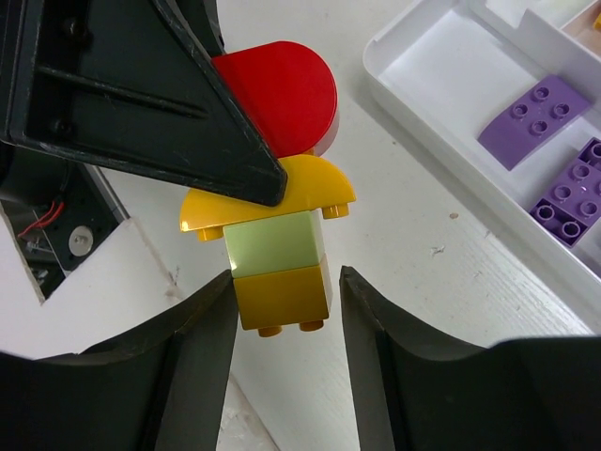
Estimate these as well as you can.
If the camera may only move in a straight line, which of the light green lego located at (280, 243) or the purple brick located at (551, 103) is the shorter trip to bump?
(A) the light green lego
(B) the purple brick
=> A
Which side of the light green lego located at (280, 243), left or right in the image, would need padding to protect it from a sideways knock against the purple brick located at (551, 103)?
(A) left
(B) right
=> B
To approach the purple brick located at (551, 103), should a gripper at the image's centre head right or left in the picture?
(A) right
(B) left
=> A
